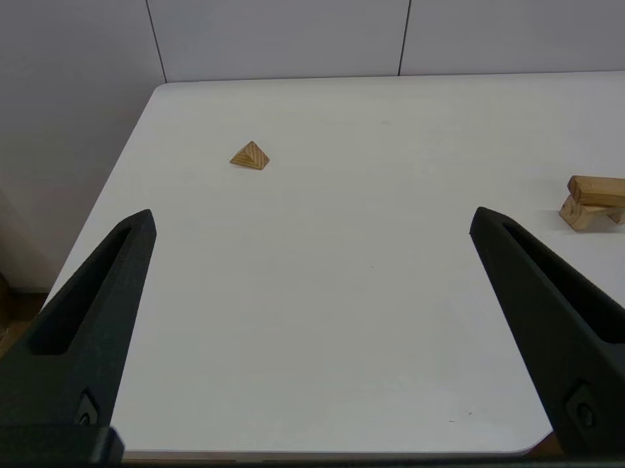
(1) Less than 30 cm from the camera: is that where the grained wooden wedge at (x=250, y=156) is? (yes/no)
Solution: no
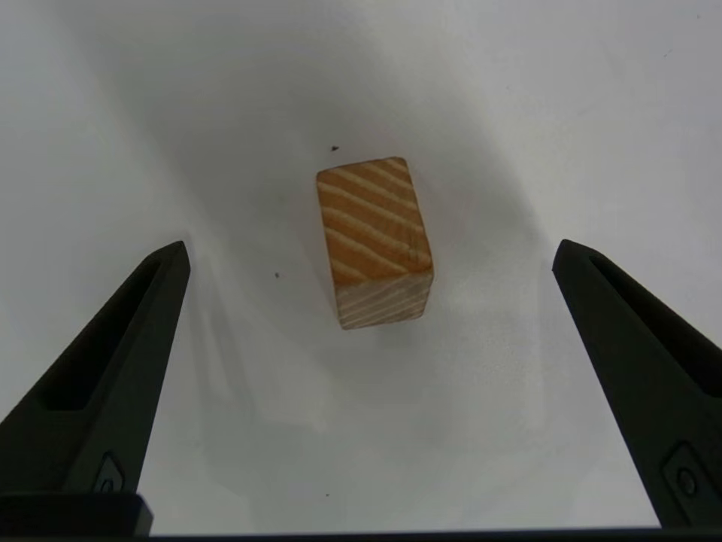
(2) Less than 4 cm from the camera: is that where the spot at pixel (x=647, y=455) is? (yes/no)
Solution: no
